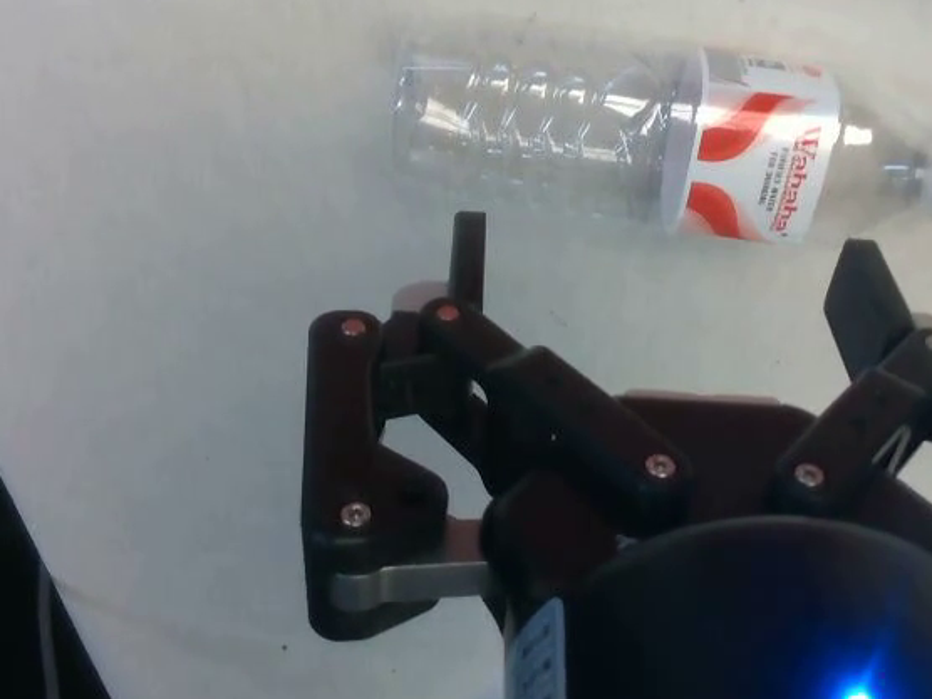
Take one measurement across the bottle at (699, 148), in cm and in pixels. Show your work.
True size ~ 6.4 cm
Endpoints: (690, 229), (711, 49)
Apparent size = sqrt((711 - 690)**2 + (229 - 49)**2) = 181 px
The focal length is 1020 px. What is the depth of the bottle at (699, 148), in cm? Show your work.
Distance = focal length * true size / apparent size = 1020 * 6.4 / 181 = 36.1 cm
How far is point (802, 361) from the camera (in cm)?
47.6
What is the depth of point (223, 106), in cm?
41.7
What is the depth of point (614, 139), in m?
0.390
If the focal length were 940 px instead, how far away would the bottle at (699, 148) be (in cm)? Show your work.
Distance = focal length * true size / apparent size = 940 * 6.4 / 181 = 33.2 cm
